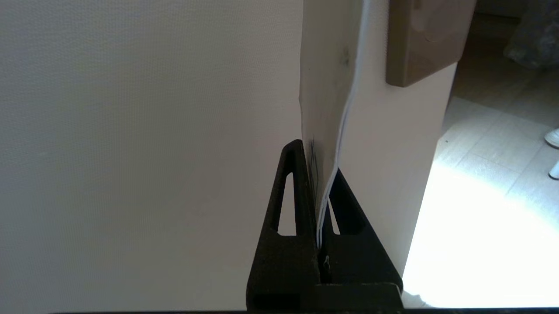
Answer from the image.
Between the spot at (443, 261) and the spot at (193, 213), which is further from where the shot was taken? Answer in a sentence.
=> The spot at (443, 261) is more distant.
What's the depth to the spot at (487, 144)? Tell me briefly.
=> 121.6 cm or so.
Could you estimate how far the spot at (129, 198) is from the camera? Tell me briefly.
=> Estimated at 21.5 cm.
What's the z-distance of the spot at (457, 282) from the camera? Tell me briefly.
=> Around 91.2 cm.
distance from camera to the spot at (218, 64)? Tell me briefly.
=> Roughly 18.7 cm from the viewpoint.
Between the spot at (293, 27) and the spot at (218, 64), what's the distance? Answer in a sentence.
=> I'd say 6.0 cm.
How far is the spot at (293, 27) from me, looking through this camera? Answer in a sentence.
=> That's 19.8 cm.
